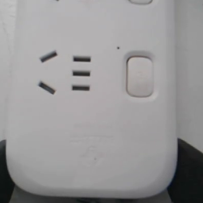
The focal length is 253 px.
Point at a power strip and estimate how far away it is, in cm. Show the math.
Location: (90, 122)
Edge pixels: (14, 92), (175, 92)
Apparent span = 175 - 14 = 161 px
Real span ≈ 6.7 cm
Distance from the camera = focal length · real span / apparent span = 253 · 6.7 / 161 = 10.5 cm
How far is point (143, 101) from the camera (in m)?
0.102
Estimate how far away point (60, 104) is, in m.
0.104
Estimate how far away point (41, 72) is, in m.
0.107
